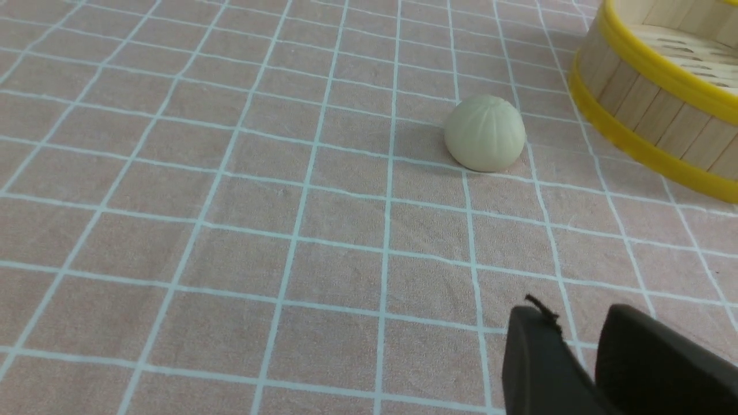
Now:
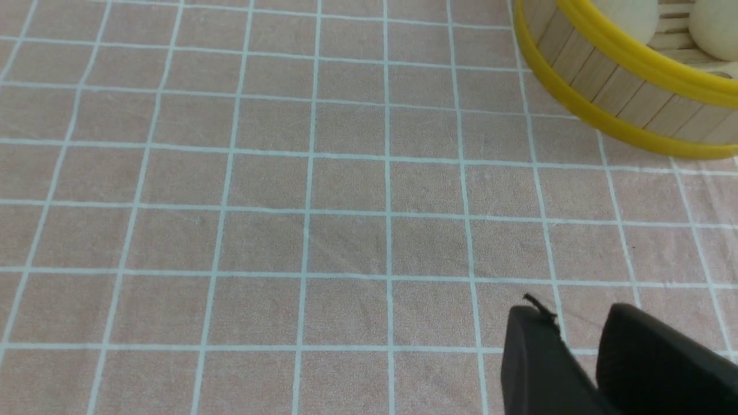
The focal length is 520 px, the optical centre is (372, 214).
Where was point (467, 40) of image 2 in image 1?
[529, 96]
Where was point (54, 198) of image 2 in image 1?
[138, 156]
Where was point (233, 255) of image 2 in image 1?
[314, 224]
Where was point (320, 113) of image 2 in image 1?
[399, 127]
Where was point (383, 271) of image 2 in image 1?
[466, 259]
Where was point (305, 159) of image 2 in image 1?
[386, 159]
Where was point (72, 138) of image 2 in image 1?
[164, 114]
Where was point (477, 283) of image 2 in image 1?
[566, 283]
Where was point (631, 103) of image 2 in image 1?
[697, 143]
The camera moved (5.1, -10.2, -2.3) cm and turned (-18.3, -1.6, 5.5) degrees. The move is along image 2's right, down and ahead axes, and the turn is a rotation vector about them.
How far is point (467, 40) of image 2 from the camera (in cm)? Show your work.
In image 1: (529, 96)
Lens distortion: small
Without the rotation = (529, 96) rotated by (18.3, 1.6, -5.5) degrees = (546, -120)
Parallax in y = -120 − 40 = -160 px
Pixels from centre = -120 − 214 = -334 px
Depth = (focal length × move down − pixels from centre × move ahead) ÷ parallax = (520 × (-10.2) − (-334) × (-2.3)) ÷ (-160) = (-5304 − 768.2) ÷ (-160) = -6072.2 ÷ (-160) = 38.0 cm
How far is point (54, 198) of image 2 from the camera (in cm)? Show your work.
In image 1: (138, 156)
Lens distortion: small
Without the rotation = (138, 156) rotated by (18.3, 1.6, -5.5) degrees = (123, 2)
Parallax in y = 2 − 198 = -196 px
Pixels from centre = 2 − 214 = -212 px
Depth = (focal length × move down − pixels from centre × move ahead) ÷ parallax = (520 × (-10.2) − (-212) × (-2.3)) ÷ (-196) = (-5304 − 487.6) ÷ (-196) = -5791.6 ÷ (-196) = 29.5 cm
